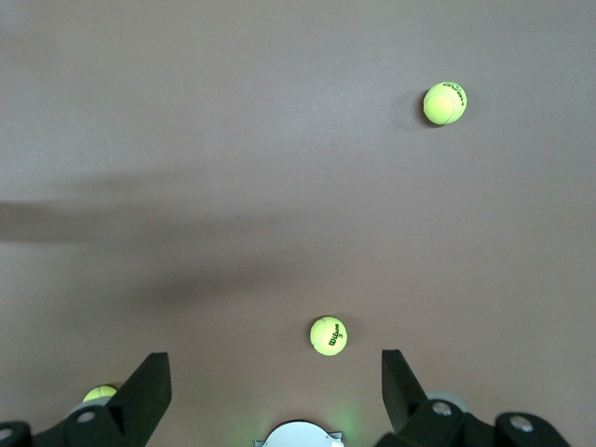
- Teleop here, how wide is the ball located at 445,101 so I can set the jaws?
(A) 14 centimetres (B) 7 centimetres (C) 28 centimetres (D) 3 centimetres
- B
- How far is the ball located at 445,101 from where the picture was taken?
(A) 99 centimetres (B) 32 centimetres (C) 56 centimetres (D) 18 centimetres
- C
